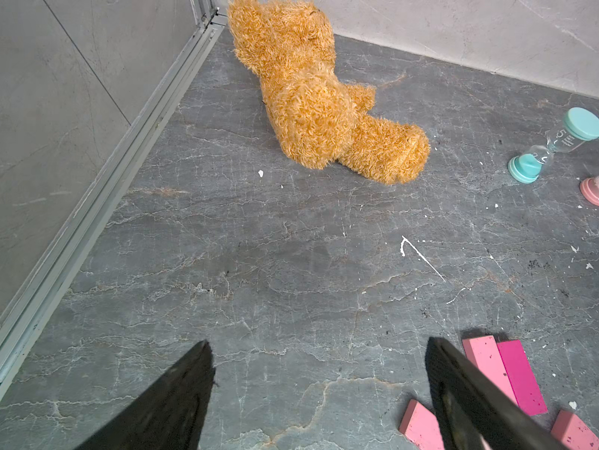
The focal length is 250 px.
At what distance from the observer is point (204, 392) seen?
9.5cm

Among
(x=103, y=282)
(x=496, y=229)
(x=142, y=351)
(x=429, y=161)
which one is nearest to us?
(x=142, y=351)

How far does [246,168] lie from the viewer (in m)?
0.346

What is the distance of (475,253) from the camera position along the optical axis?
298mm

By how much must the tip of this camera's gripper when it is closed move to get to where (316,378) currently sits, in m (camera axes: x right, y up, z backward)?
(0.009, -0.093, -0.153)

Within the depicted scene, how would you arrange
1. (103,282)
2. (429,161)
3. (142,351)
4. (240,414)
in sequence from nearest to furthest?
(240,414) → (142,351) → (103,282) → (429,161)

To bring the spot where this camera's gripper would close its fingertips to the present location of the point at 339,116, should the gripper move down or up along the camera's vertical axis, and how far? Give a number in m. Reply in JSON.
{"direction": "up", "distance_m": 0.125}

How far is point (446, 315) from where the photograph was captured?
27.1cm

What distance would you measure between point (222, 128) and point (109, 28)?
0.597 ft

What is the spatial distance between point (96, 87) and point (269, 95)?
0.797ft

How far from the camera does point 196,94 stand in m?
0.396

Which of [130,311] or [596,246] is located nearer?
[130,311]

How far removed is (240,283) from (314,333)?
0.308ft

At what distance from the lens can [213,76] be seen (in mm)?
413

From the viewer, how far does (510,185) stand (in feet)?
1.107

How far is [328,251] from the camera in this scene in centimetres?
30.0

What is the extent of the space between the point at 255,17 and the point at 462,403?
31.3 centimetres

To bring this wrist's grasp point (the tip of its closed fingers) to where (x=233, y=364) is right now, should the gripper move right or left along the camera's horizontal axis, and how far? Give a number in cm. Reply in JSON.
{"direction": "left", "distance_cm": 7.2}

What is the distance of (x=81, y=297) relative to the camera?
28.3 cm

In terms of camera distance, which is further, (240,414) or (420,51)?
(420,51)

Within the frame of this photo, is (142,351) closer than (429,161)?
Yes

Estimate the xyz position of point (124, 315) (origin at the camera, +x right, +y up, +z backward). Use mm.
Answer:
(-175, -85, -276)

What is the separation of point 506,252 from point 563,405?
152 millimetres

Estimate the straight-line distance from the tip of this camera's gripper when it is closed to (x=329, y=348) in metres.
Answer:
0.179

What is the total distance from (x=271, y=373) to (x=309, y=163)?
0.629 feet

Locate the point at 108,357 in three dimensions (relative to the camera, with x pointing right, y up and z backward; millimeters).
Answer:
(-179, -118, -261)

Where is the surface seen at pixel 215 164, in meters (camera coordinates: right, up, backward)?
(-0.110, 0.077, -0.347)
